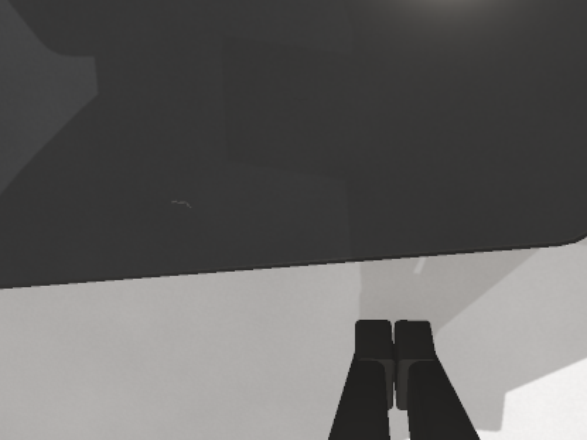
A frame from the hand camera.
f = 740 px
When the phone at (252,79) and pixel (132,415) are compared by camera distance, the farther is pixel (132,415).
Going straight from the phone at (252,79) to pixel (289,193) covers two centimetres.
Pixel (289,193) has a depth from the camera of fourteen centimetres.
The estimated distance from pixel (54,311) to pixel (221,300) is four centimetres.
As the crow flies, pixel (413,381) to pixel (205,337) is six centimetres.
